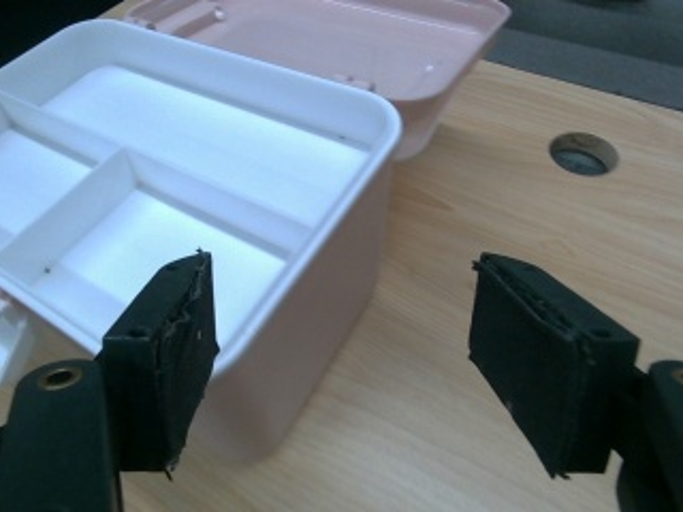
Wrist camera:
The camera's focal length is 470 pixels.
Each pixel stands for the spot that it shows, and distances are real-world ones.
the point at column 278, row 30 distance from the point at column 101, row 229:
0.198 meters.
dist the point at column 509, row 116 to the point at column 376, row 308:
0.218 meters.
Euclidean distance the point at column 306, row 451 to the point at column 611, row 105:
0.372 meters.
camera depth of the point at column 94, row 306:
0.187 meters.
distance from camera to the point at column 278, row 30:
0.325 meters.
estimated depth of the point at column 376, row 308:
0.296 meters.
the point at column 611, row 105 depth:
0.406 meters.
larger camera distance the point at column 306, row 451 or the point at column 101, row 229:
The point at column 306, row 451.
